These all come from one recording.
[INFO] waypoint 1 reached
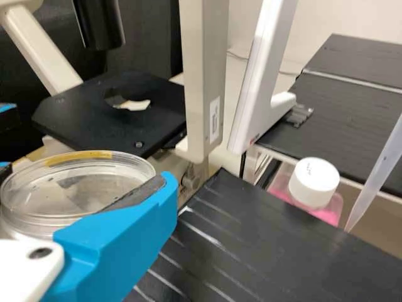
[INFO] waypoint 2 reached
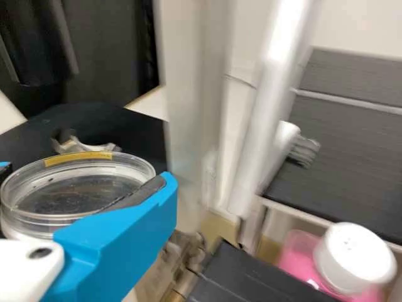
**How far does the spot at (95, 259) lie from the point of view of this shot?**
0.066 m

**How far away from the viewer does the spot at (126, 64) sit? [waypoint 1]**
0.825 m

